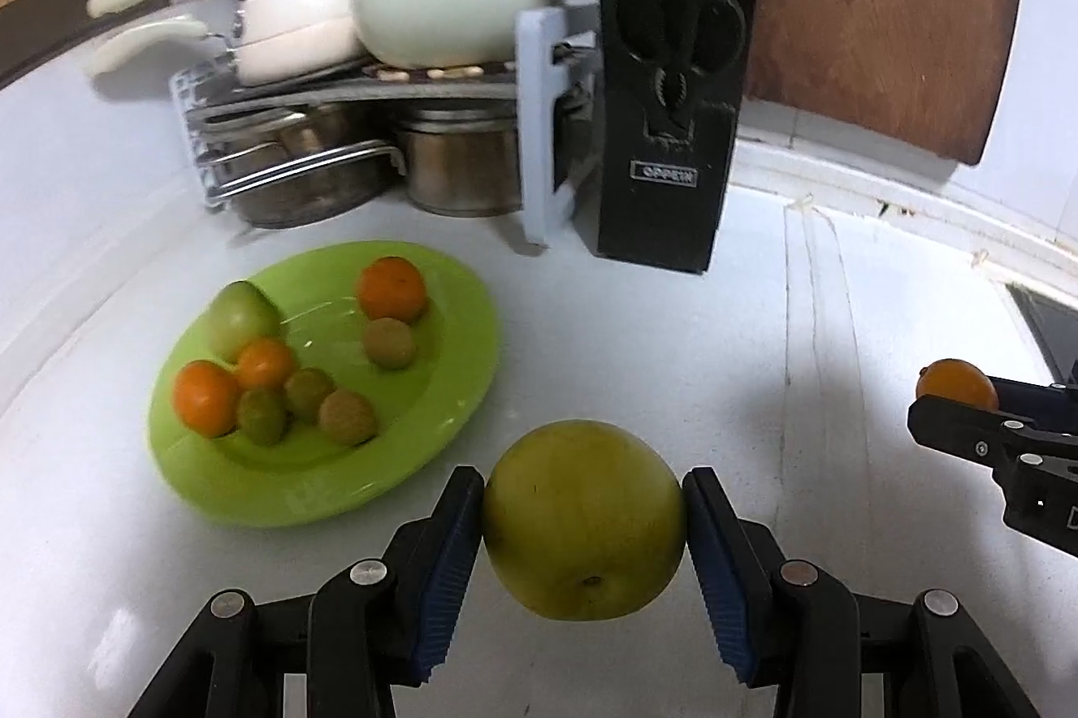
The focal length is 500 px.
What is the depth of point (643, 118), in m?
0.288
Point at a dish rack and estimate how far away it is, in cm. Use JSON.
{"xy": [549, 68], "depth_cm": 26.5}
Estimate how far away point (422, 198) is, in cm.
39.4
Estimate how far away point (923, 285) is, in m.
0.351
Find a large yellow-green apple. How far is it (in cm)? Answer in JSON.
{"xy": [586, 527], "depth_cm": 9.9}
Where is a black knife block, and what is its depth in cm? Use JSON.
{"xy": [676, 39], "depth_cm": 23.0}
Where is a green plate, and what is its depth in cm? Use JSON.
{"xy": [301, 479], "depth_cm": 19.7}
